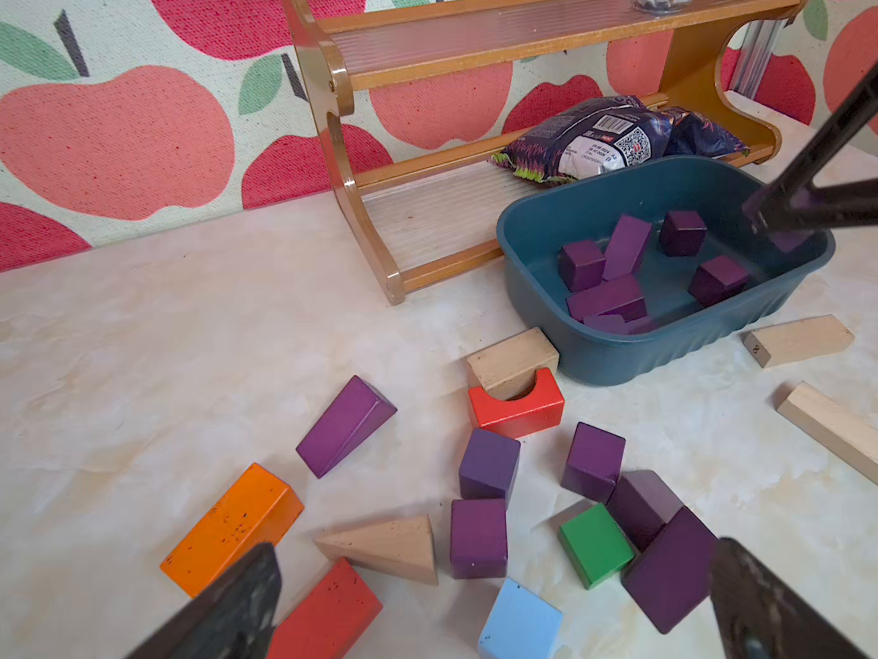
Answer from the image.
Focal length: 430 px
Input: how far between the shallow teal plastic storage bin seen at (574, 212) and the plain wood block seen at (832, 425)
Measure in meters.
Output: 0.233
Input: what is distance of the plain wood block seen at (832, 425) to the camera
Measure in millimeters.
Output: 275
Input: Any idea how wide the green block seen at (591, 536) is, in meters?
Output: 0.032
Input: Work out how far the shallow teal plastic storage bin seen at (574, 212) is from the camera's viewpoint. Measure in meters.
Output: 0.373
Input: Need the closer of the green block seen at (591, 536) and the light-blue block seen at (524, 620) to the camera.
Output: light-blue block
